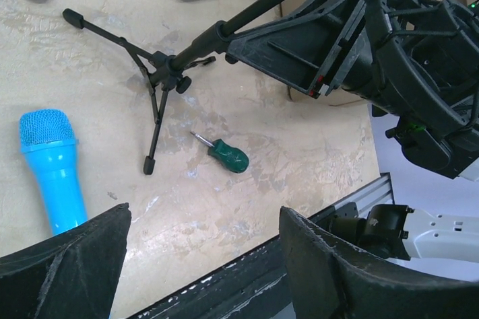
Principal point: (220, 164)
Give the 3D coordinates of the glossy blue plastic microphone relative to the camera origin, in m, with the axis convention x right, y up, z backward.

(-0.152, 0.020, -0.254)

